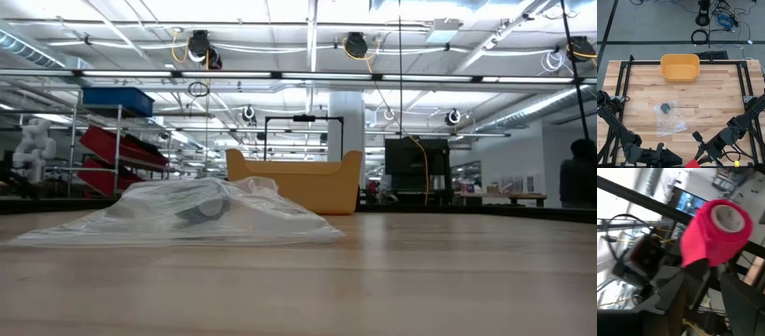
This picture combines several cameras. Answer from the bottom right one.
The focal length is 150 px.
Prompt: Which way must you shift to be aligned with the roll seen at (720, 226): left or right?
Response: I'm going with right.

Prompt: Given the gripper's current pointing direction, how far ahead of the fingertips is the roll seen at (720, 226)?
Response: 2.4 cm or so.

